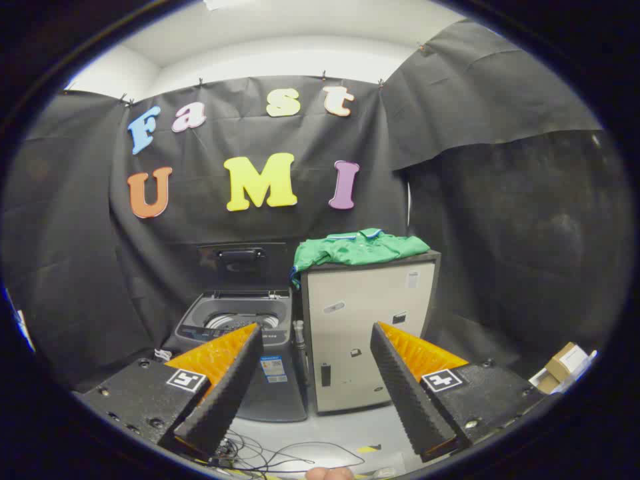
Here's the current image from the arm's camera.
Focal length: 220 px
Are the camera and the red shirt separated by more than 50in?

I can't find the red shirt in this picture.

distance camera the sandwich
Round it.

I don't see any sandwich in this image.

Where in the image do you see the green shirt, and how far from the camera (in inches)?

(358, 248), 23in

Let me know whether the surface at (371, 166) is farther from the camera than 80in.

No

